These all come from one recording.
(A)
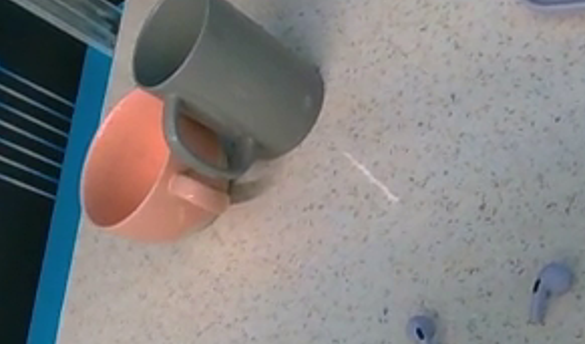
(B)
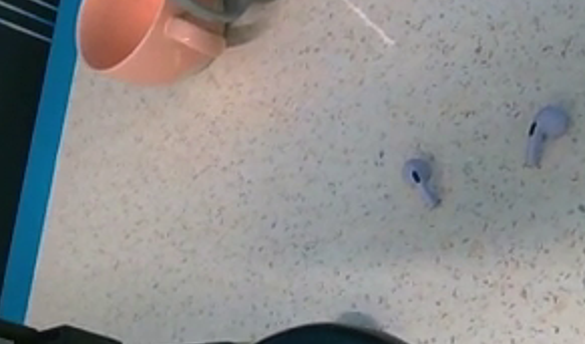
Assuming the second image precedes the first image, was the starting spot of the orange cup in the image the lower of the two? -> no
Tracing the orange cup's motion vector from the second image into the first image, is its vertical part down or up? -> down
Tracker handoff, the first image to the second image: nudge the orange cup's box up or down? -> up
